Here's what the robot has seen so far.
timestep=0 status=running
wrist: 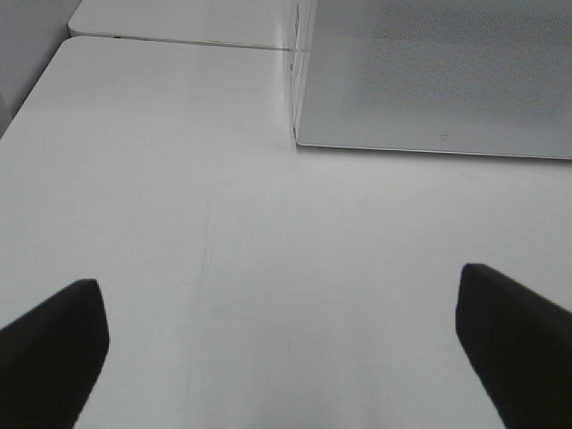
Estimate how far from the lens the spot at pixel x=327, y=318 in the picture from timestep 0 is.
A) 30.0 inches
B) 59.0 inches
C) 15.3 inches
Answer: C
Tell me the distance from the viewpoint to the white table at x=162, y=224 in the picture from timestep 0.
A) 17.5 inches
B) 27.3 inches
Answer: A
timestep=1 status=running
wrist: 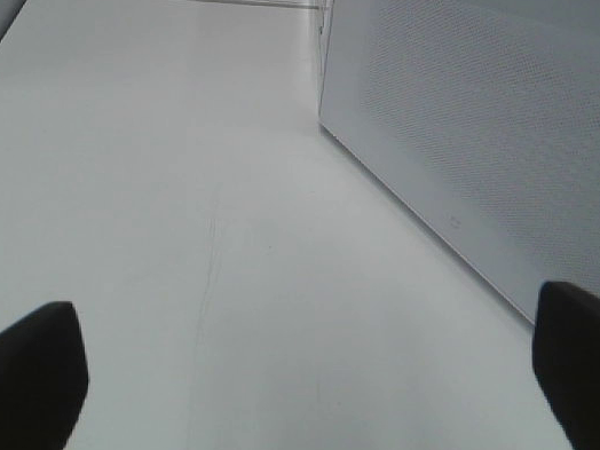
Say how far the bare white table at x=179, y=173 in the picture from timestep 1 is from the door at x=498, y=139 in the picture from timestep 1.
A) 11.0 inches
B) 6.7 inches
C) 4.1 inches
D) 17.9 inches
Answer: A
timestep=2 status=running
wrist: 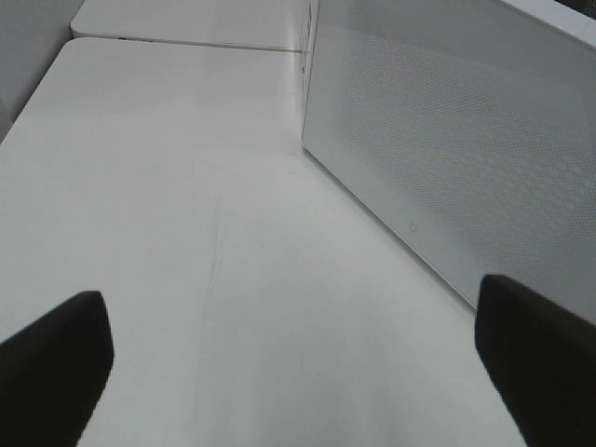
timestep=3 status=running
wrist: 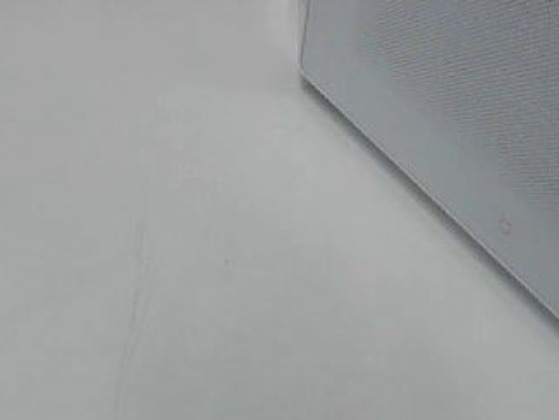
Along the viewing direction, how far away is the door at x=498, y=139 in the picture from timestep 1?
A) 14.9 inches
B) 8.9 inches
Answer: A
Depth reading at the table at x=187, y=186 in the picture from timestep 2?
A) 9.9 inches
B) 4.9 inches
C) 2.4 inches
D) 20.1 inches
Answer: D
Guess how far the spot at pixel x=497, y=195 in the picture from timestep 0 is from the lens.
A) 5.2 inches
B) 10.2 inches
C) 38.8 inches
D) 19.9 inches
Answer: D
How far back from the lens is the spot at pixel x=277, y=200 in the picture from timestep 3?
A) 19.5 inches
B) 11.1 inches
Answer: A
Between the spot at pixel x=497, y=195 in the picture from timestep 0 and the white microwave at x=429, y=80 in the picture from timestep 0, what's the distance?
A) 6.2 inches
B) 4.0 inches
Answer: A
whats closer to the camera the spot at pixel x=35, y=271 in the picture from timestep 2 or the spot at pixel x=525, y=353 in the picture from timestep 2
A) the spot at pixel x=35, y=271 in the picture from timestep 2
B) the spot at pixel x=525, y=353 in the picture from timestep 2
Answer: B
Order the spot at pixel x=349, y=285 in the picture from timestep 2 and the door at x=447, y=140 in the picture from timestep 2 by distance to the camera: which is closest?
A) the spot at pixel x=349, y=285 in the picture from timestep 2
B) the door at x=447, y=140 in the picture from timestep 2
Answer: B
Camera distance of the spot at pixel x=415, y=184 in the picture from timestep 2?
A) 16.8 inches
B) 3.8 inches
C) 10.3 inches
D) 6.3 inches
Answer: A
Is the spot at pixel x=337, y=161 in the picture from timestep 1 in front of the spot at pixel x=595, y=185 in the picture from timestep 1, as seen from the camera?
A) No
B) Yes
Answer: A
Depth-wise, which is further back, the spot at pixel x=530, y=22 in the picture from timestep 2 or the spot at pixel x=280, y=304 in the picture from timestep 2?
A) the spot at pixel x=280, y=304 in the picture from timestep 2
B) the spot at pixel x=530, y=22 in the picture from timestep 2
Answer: A
